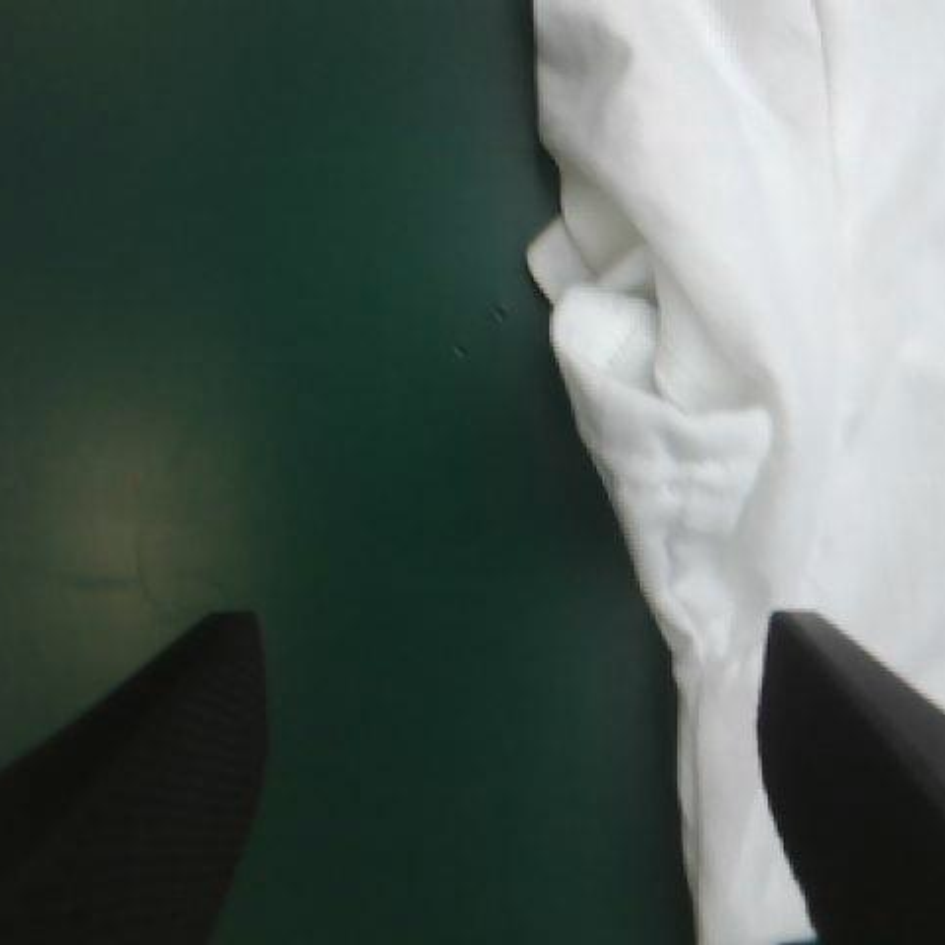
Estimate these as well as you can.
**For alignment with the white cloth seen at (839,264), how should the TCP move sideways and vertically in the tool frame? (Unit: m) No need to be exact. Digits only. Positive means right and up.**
[0.08, 0.02]

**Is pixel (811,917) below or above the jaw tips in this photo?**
below

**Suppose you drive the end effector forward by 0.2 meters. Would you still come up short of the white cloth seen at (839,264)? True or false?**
false

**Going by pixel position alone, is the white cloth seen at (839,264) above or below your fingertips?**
above

